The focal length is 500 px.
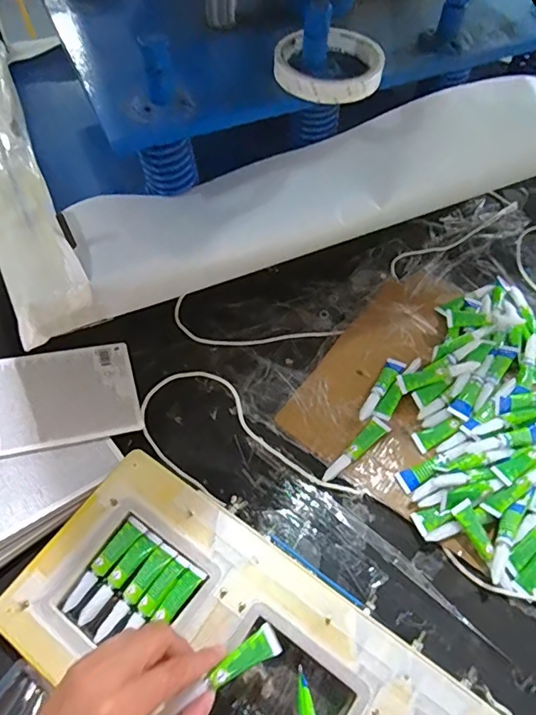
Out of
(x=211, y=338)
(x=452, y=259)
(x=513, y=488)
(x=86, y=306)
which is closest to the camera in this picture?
(x=86, y=306)

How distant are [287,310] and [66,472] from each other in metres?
0.29

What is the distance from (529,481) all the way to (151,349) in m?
0.40

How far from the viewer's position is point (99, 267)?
39.7cm

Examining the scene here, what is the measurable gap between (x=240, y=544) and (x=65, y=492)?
16.1 cm

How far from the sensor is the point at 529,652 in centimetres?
41.0

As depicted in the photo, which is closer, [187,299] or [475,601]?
[475,601]

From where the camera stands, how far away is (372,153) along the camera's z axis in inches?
17.59

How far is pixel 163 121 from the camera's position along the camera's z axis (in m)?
0.39

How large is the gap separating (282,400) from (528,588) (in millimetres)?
272

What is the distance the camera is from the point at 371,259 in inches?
24.47

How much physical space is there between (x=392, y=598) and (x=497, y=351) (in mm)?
264

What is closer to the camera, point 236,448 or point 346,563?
point 346,563

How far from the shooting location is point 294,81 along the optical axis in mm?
405

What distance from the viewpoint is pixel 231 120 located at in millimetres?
408

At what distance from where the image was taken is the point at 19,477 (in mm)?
436

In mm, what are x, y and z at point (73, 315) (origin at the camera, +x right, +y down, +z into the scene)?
(-157, -34, 406)

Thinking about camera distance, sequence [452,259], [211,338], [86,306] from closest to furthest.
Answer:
[86,306], [211,338], [452,259]

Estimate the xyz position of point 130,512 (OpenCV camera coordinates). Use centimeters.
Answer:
(-11.5, 13.0, 42.2)

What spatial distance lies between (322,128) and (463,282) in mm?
262

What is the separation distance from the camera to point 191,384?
1.698 ft

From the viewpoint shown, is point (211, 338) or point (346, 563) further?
point (211, 338)

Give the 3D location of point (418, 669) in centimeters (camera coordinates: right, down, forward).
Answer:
(11.0, 22.9, 36.8)
